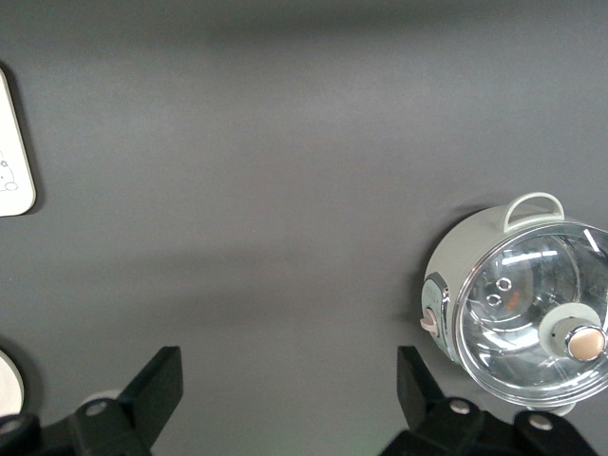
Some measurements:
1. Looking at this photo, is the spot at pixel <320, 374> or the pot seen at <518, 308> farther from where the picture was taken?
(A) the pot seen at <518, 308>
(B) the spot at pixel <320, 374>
B
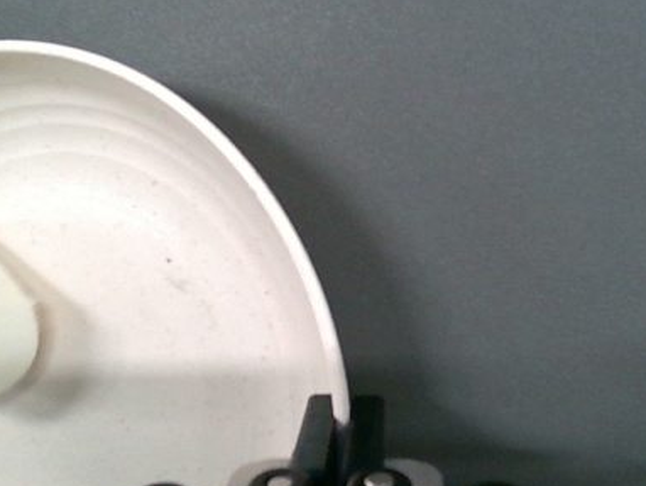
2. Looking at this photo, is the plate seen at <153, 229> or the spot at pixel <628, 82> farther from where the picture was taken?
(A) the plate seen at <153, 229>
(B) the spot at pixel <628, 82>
A
